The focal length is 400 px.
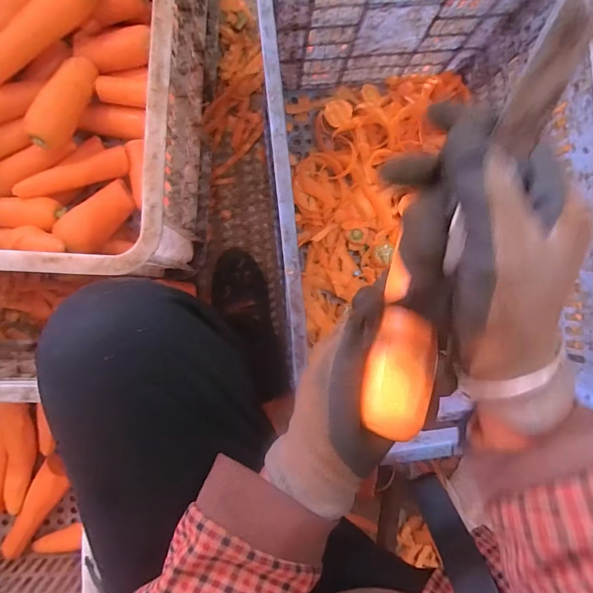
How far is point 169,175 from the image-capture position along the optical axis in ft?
1.49

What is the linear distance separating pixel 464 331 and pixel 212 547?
18.7 centimetres

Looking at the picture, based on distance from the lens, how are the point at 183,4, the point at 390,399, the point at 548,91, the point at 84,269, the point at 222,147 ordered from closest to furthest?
the point at 548,91 → the point at 390,399 → the point at 84,269 → the point at 183,4 → the point at 222,147

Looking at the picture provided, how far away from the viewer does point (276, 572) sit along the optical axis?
241mm

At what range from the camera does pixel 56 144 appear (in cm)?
51.8

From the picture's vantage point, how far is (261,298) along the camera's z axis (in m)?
0.63

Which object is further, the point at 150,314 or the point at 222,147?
the point at 222,147

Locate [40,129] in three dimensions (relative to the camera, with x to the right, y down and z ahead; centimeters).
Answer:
(-31.7, -20.7, 50.1)

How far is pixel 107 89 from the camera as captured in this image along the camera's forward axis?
1.828 feet

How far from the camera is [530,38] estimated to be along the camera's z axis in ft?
1.61

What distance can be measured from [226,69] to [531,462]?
65.4 centimetres

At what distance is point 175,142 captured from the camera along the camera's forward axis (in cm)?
46.0

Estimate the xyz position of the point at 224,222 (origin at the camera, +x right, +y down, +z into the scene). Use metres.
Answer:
(-0.116, -0.119, 0.647)

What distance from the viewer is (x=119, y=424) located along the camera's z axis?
0.801 feet

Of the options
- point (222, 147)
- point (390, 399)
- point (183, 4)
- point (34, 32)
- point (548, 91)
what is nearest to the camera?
point (548, 91)

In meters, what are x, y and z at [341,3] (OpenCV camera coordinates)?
(0.051, -0.332, 0.457)

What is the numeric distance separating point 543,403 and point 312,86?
593 millimetres

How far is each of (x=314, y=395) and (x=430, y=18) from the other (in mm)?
503

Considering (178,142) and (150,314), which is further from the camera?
(178,142)

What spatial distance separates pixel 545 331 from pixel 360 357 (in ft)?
0.34

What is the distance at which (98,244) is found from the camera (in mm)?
549

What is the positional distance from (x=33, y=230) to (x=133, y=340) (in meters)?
0.38

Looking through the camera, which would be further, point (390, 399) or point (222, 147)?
point (222, 147)
